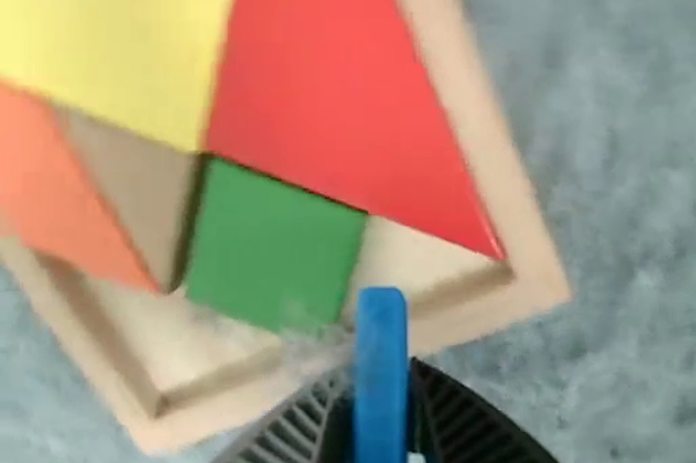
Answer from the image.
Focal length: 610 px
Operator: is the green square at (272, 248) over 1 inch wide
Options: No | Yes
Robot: Yes
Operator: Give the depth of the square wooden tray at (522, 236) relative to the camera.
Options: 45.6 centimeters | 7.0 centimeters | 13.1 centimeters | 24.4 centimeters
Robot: 13.1 centimeters
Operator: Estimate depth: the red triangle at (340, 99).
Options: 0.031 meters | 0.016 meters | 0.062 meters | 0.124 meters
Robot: 0.124 meters
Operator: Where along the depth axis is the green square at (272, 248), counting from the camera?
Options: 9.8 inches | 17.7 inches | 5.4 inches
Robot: 5.4 inches
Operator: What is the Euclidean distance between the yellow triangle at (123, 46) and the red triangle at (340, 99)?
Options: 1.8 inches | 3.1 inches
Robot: 1.8 inches
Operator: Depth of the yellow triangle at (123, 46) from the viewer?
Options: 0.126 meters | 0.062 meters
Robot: 0.126 meters
